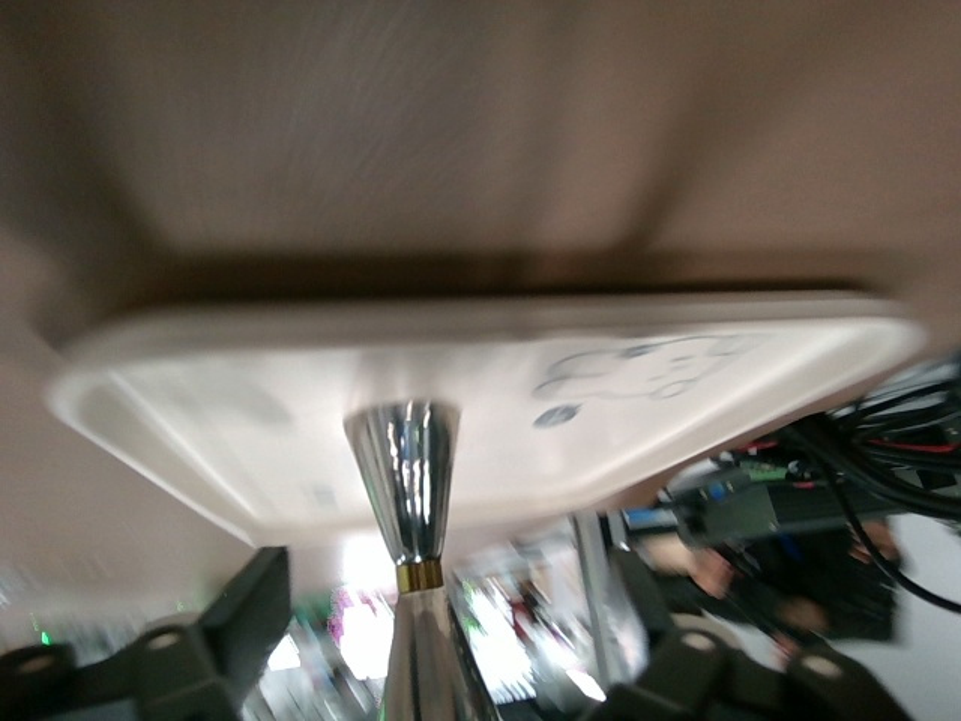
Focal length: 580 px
**Question:** Would the tool's pointing direction hit within 4 centimeters of the vessel at x=403, y=481?
A. No
B. Yes
**Answer:** B

**Question:** Given the gripper's current pointing direction, how far ahead of the fingertips is the vessel at x=403, y=481?
A. 1.1 centimeters
B. 1.9 centimeters
C. 0.6 centimeters
D. 3.4 centimeters
**Answer:** D

